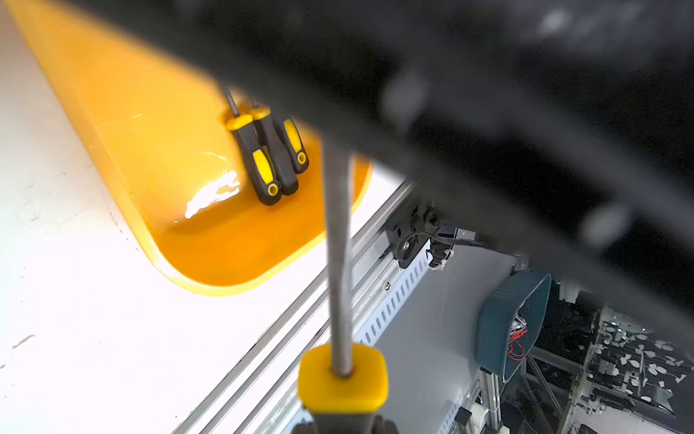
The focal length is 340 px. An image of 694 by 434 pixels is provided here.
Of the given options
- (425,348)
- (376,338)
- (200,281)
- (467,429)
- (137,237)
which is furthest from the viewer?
(467,429)

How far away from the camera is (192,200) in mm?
225

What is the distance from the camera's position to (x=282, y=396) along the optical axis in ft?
1.024

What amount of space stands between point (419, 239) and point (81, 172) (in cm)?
32.7

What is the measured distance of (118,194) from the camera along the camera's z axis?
0.466 feet

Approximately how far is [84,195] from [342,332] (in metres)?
0.185

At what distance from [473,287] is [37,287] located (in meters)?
0.578

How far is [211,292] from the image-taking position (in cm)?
17.5

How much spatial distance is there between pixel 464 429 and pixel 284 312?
56.6 cm

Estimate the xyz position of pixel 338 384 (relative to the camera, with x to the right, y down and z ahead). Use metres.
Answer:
(-0.002, 0.033, 0.070)

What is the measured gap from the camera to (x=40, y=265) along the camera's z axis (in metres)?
0.176

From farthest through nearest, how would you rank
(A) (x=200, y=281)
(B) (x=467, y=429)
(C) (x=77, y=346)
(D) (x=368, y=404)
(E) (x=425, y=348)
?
(B) (x=467, y=429)
(E) (x=425, y=348)
(C) (x=77, y=346)
(A) (x=200, y=281)
(D) (x=368, y=404)

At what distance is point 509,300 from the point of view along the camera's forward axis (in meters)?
0.624

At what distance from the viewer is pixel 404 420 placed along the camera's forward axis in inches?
19.77

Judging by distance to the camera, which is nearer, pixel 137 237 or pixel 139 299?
pixel 137 237

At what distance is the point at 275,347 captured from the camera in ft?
0.975

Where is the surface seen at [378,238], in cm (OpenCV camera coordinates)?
(3.4, 2.3, 37.8)

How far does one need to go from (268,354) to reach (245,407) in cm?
4.5

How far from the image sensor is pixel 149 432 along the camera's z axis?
0.749 feet

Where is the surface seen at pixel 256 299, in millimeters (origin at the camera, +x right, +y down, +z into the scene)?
(-73, 63, 276)

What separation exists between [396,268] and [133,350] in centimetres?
27.7

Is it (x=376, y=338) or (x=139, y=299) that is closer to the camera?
(x=139, y=299)

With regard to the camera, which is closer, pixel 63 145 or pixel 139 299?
pixel 63 145
